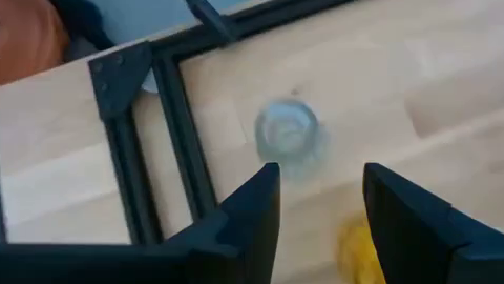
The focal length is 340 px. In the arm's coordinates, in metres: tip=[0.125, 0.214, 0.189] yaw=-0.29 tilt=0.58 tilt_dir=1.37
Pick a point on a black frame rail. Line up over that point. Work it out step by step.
Black frame rail: pixel (159, 55)
Spot straight below the gripper: (314, 190)
Error right in the image: about -0.145 m
Error up in the image: about 0.127 m
Image right, in the arm's axes = (cos(yaw), sin(yaw)) = (cos(-0.29), sin(-0.29)) = (0.958, -0.286)
Image up, in the arm's axes = (-sin(yaw), cos(yaw)) = (0.286, 0.958)
Move = error right * image right + error up * image up = -0.145 * (0.958, -0.286) + 0.127 * (0.286, 0.958) = (-0.103, 0.163) m
Target = tip + move = (0.125, 0.214) + (-0.103, 0.163) = (0.022, 0.377) m
Length of the move = sqrt((-0.103)^2 + 0.163^2) = 0.193 m
Lined up before moving (within 0.02 m)? 0.193 >= 0.02, so no
